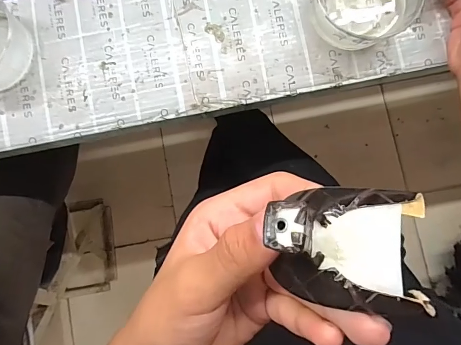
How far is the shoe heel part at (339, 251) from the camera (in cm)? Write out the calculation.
Endpoints: (263, 217), (424, 217)
Real size ~ 6.0 cm
Size in the image = 424 - 263 = 161 px
Focal length ~ 360 px
Depth = focal length * real size / size in the image = 360 * 6.0 / 161 = 13.4 cm
